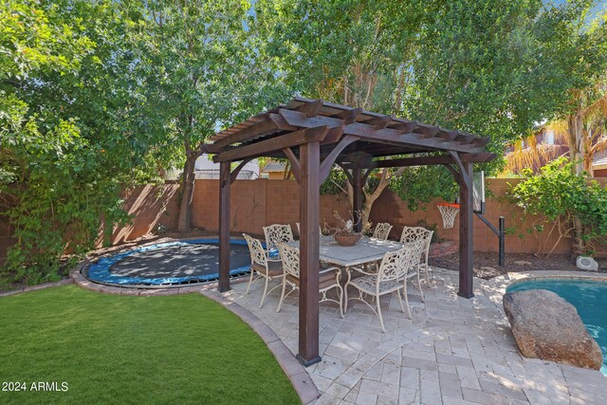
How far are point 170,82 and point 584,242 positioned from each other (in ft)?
32.7

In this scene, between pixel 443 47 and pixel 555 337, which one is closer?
pixel 555 337

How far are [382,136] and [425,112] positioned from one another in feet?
12.0

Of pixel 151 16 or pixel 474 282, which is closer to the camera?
pixel 474 282

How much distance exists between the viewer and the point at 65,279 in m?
5.64

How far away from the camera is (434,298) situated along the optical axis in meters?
4.70

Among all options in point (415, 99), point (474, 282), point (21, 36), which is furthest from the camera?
point (415, 99)

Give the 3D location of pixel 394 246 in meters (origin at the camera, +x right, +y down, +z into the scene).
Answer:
(1.55, 0.75, 5.14)

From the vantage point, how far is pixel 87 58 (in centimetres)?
557

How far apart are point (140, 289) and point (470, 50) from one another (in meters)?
7.50

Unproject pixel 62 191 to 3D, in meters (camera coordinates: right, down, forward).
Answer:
(-4.44, -0.21, 5.54)

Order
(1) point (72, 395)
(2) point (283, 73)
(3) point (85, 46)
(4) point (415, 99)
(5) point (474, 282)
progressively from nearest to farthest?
(1) point (72, 395) → (3) point (85, 46) → (5) point (474, 282) → (4) point (415, 99) → (2) point (283, 73)

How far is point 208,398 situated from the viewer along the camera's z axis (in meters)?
2.46

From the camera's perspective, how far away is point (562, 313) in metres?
3.18

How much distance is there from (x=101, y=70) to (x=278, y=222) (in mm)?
6345

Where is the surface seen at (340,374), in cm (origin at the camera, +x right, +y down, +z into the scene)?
(35, 160, 280)

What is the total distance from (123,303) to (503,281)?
21.4ft

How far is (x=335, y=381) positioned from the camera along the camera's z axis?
270 centimetres

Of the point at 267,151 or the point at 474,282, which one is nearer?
the point at 267,151

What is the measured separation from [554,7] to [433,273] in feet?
20.0

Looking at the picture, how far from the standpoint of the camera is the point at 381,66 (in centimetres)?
730

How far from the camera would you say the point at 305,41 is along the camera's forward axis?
722cm

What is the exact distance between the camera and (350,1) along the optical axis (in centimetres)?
655
